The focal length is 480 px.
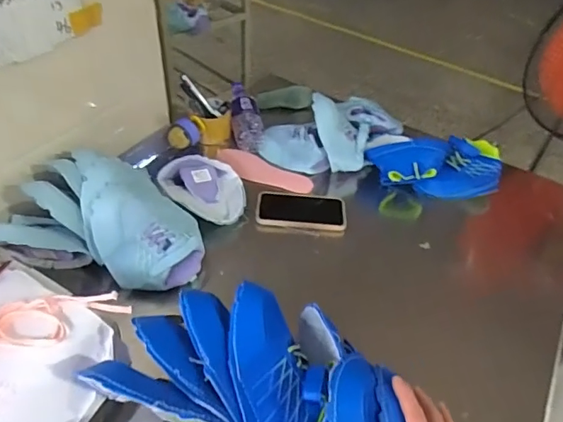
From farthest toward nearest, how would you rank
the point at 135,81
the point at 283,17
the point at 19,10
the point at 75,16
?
1. the point at 283,17
2. the point at 135,81
3. the point at 75,16
4. the point at 19,10

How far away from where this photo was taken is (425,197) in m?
0.97

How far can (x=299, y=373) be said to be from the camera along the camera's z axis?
0.53 metres

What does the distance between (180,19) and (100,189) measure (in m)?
0.72

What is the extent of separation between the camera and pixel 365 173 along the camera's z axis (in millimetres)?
983

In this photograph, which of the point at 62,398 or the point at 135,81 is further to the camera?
the point at 135,81

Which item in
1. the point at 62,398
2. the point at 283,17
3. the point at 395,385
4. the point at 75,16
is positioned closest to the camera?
the point at 395,385

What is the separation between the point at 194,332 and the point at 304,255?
14.40 inches

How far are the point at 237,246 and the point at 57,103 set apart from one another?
381 millimetres

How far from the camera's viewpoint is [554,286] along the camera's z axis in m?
0.81

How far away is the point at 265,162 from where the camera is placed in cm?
96.5

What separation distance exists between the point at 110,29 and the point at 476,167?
731 millimetres

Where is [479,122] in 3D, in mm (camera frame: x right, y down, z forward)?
(1076, -482, 2534)

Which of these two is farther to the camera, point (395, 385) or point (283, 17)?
point (283, 17)

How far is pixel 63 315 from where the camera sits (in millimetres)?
564

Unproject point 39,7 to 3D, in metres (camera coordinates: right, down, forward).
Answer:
(-0.317, -0.267, 0.637)

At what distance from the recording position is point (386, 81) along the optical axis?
8.761 feet

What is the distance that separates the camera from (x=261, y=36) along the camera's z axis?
2772mm

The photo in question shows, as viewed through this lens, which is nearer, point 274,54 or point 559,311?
point 559,311

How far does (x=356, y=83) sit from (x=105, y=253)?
2302 mm

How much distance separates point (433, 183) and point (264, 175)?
341 millimetres

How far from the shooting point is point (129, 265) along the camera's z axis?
0.71 m

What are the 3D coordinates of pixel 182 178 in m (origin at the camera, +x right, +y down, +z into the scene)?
(-0.177, -0.058, 0.860)
